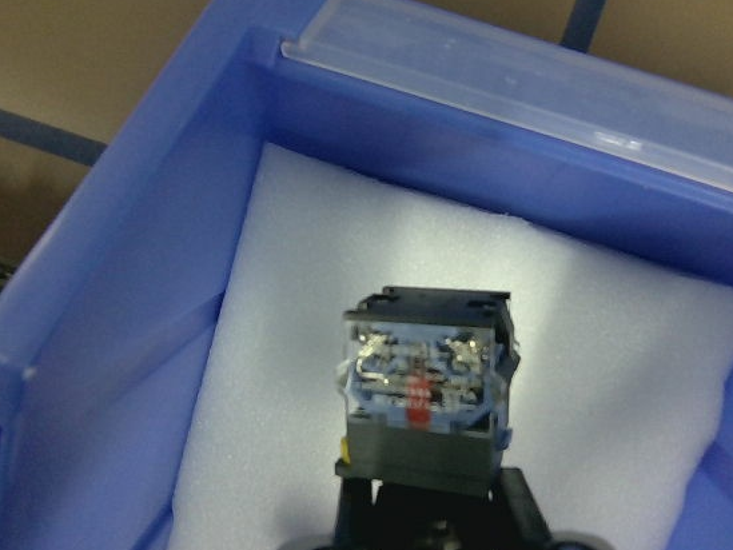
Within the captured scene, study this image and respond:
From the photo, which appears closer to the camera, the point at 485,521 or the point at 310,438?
the point at 485,521

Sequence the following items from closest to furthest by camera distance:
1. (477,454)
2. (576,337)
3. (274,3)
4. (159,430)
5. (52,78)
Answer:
(477,454) < (274,3) < (159,430) < (576,337) < (52,78)

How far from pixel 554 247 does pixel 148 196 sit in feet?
0.426

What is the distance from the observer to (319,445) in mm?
220

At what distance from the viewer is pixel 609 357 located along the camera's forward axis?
208 millimetres

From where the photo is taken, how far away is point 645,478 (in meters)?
0.214

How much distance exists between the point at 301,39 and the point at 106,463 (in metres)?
0.116

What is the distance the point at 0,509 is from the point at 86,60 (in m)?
0.177

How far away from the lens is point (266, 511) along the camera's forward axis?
226 mm

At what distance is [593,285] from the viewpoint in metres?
0.205

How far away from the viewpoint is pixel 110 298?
0.127 meters

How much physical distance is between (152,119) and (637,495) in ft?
0.648

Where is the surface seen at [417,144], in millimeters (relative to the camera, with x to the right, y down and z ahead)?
(15, -38, 179)

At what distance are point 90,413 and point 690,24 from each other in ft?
0.732

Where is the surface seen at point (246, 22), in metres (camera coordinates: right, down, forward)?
(-0.030, -0.064, 0.159)

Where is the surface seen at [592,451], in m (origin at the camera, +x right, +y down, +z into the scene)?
(0.079, 0.062, 0.214)

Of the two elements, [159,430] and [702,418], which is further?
[702,418]

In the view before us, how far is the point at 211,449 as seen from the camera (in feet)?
0.731

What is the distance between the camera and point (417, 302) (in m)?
0.149

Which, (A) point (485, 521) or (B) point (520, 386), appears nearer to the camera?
(A) point (485, 521)

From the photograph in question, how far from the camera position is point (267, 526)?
0.227m

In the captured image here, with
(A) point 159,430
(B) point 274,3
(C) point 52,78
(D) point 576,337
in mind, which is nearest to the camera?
(B) point 274,3

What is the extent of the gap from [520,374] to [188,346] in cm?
10.9
